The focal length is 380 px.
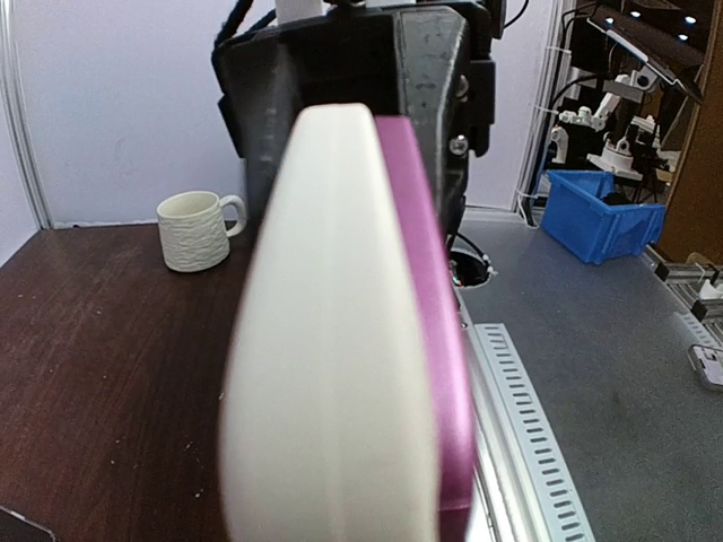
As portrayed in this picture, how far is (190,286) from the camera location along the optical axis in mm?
466

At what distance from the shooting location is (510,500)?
261 millimetres

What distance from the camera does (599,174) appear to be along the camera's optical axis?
64.3cm

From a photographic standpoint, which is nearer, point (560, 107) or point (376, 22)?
point (376, 22)

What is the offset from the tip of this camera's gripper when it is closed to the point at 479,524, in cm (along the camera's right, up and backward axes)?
(8.2, -13.4, -15.2)

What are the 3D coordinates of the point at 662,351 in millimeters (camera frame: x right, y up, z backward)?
(392, -93, -404)

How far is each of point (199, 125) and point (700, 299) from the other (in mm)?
904

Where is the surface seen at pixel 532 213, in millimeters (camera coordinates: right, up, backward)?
(326, 139, -715)

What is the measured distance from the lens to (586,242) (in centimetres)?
55.8

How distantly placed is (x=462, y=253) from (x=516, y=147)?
0.258 metres

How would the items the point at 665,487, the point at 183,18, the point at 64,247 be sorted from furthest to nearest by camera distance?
the point at 64,247 > the point at 183,18 > the point at 665,487

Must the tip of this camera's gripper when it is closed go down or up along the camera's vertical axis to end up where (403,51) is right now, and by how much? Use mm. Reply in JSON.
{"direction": "up", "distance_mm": 117}

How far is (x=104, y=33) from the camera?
44.6 centimetres

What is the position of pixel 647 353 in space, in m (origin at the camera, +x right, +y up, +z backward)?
(0.361, -0.093, -0.401)

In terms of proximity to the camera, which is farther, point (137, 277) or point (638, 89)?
point (638, 89)

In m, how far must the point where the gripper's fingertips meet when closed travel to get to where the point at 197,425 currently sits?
0.274

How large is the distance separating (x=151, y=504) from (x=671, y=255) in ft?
9.934

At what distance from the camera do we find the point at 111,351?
35.8cm

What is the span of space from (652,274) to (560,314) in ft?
0.925

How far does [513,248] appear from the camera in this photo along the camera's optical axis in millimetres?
590

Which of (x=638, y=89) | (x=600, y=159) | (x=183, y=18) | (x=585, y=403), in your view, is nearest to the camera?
(x=585, y=403)

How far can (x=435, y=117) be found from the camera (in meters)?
0.084

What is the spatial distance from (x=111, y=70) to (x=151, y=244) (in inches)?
13.06

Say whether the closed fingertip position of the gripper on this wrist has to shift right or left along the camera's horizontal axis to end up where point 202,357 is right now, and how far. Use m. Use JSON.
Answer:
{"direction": "left", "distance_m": 0.179}

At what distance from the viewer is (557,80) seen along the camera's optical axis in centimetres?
54.8

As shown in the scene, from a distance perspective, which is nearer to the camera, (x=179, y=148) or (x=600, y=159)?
(x=179, y=148)

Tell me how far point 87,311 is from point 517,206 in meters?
0.750
